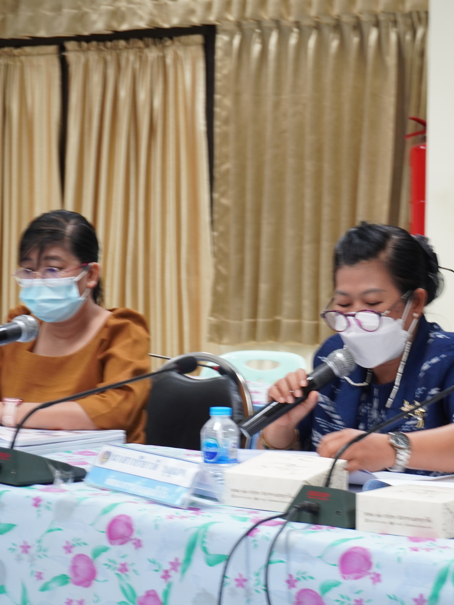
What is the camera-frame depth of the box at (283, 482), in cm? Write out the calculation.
Edges: (224, 481), (347, 481)
Real span parallel to the image plane ≈ 18.3 cm
Span in the image = 347 - 224 = 123 px
Focal length ≈ 1760 px
Depth = focal length × real span / span in the image = 1760 × 18.3 / 123 = 261.9 cm
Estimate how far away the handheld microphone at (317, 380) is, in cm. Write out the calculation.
Edges: (239, 427), (353, 355)
Real span parallel to the image plane ≈ 21.5 cm
Span in the image = √((353 - 239)² + (427 - 355)²) = 135 px
Depth = focal length × real span / span in the image = 1760 × 21.5 / 135 = 280.3 cm
